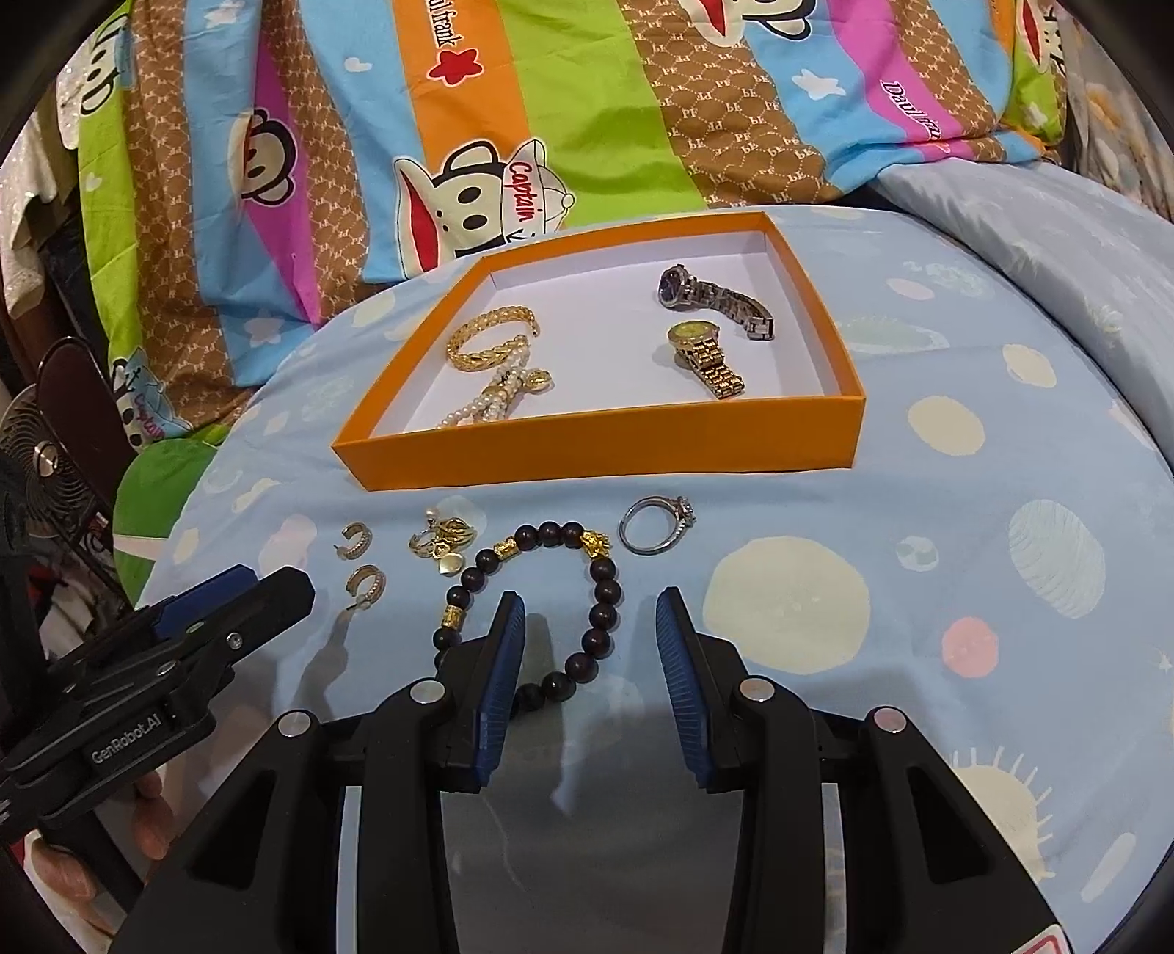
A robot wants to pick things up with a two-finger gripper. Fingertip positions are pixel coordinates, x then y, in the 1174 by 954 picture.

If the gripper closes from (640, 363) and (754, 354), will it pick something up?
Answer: Yes

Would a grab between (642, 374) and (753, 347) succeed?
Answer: Yes

